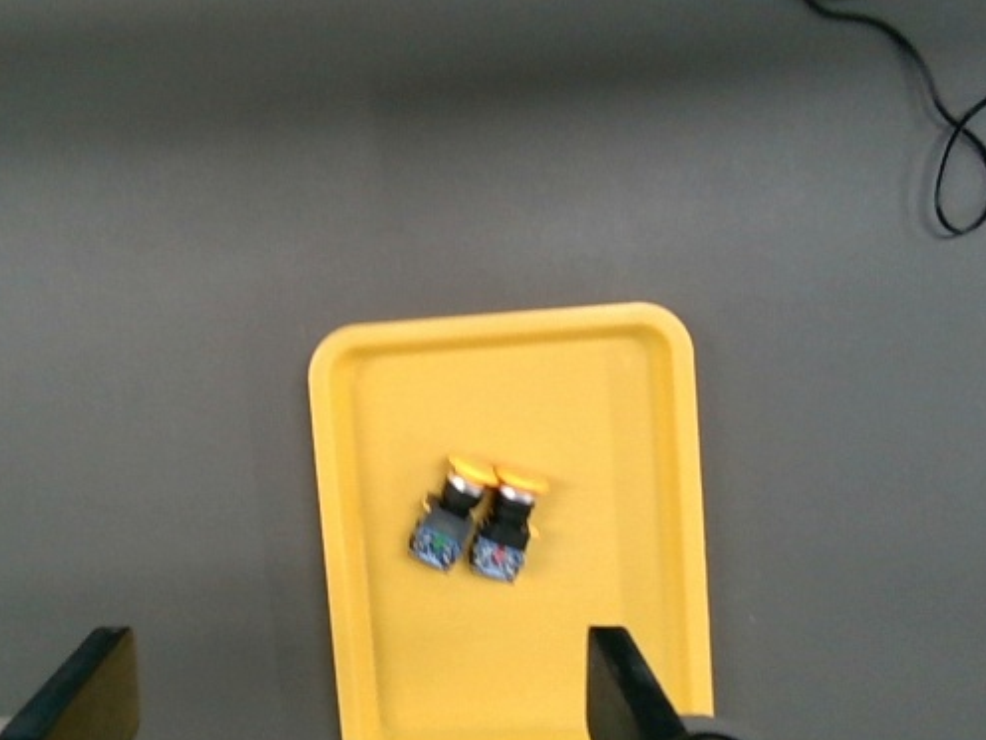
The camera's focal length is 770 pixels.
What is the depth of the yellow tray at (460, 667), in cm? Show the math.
Real size ≈ 26.3 cm
Edges: (327, 561), (701, 533)
Size in pixels = √((701 - 327)² + (561 - 533)²) = 375 px
Distance from the camera = focal length × real size / size in pixels = 770 × 26.3 / 375 = 54.0 cm
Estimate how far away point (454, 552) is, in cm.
52.9
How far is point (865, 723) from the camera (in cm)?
55.7
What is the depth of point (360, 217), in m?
0.557
